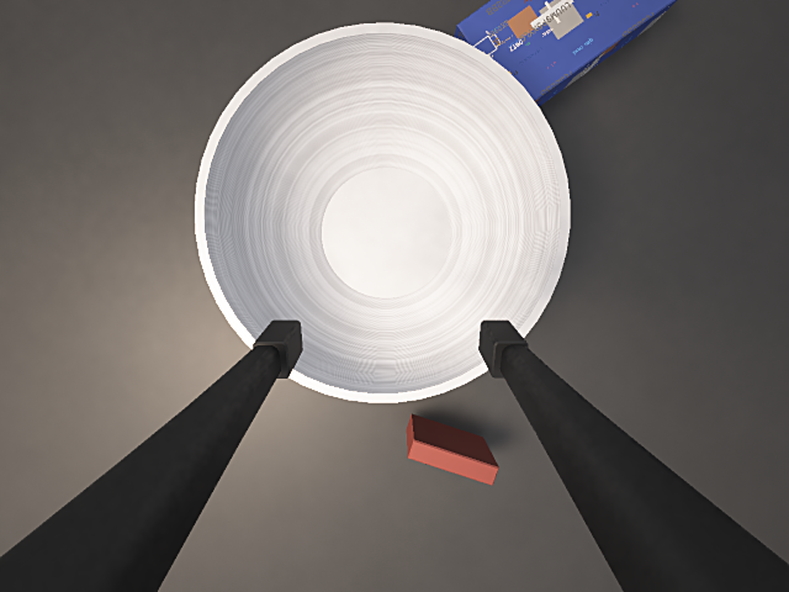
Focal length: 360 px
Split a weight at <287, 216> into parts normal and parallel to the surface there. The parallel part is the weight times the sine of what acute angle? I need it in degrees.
45
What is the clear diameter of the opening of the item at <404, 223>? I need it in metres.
0.175
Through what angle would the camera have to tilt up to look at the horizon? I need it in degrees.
87
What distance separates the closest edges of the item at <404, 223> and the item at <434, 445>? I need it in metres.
0.041
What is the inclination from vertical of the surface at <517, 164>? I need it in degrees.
30
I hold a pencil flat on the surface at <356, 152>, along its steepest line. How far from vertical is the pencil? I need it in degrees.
47
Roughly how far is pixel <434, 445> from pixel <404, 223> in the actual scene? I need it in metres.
0.141
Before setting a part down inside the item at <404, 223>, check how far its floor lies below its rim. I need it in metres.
0.064
